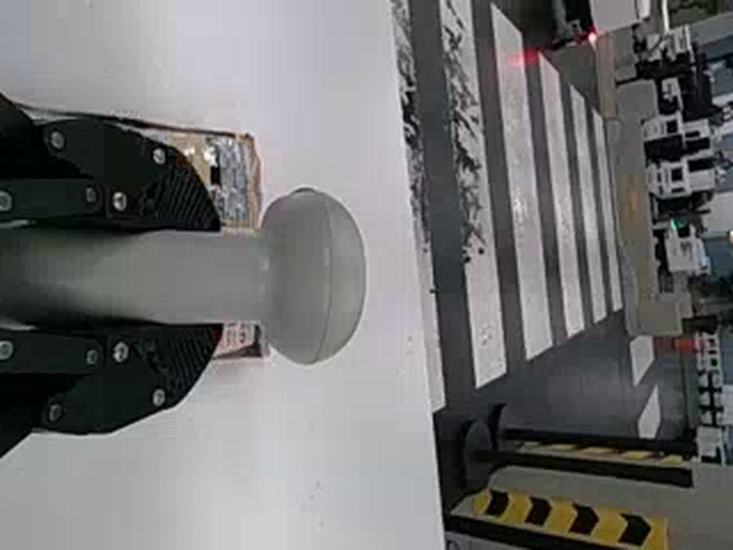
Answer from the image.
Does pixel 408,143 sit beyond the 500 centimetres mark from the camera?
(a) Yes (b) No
b
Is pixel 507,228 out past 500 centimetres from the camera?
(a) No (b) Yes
a
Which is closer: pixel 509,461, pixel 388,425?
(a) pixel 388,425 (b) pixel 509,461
a
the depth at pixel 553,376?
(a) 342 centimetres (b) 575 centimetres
a
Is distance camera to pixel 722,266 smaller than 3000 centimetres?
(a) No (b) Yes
b
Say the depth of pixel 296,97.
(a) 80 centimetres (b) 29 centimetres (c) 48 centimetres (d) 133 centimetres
c
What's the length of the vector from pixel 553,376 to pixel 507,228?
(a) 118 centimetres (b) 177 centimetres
a
